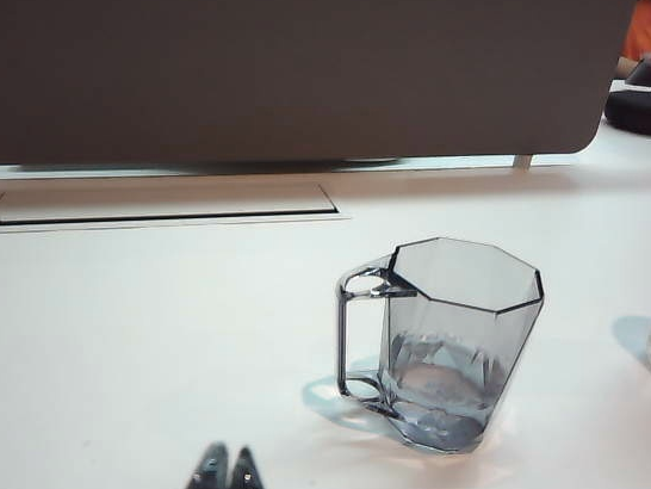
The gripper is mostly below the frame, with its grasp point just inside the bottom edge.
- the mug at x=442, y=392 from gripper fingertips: 9in
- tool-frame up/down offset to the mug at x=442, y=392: down 5in
